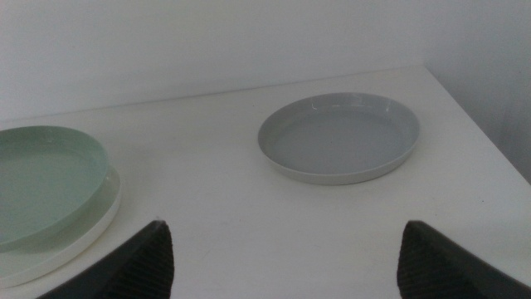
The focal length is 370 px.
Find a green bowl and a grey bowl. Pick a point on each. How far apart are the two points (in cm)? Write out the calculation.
Green bowl: pixel (41, 179), depth: about 45.4 cm
Grey bowl: pixel (340, 136), depth: about 45.2 cm
Gap in the image plane: about 36.4 cm
Depth gap = 45.4 - 45.2 = 0.2 cm
Straight-line distance = sqrt(gap in the image plane^2 + depth gap^2) = sqrt(36.4^2 + 0.2^2) = 36.4 cm
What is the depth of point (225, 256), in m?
0.328
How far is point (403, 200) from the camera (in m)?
0.355
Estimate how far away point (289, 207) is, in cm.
37.0
